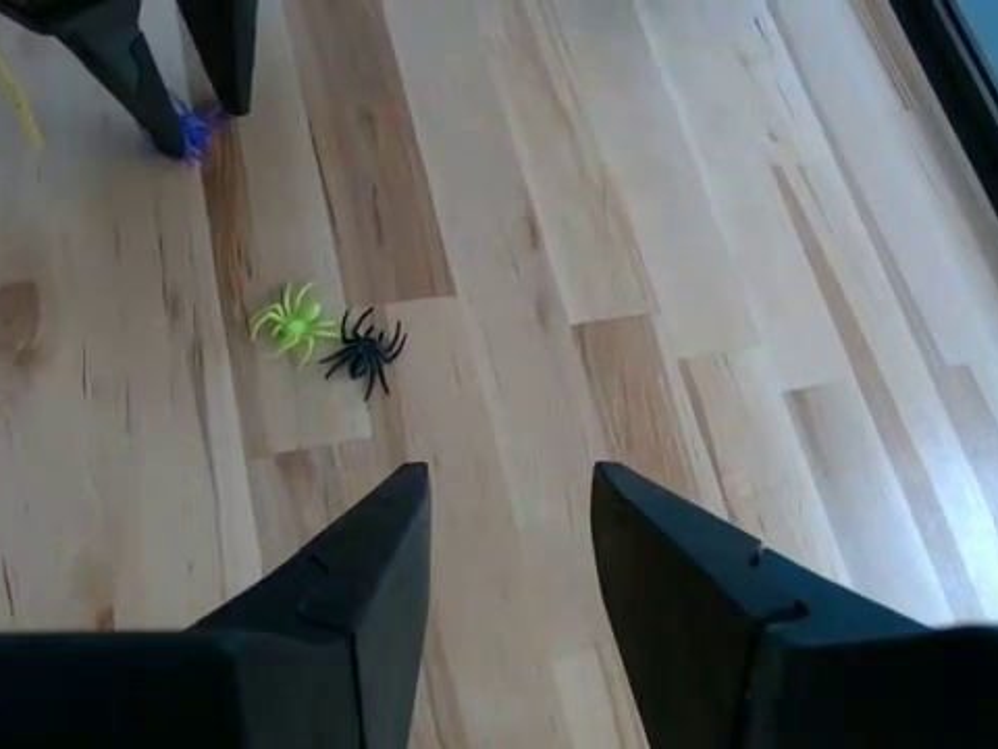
To set a sponge in the same half of the image as the yellow-green plastic spider located at x=290, y=323, should the robot put it in the right or left half?
Answer: left
To get closer to the yellow-green plastic spider located at x=290, y=323, which way should the gripper slide sideways in the camera's view, right or left?
Answer: left
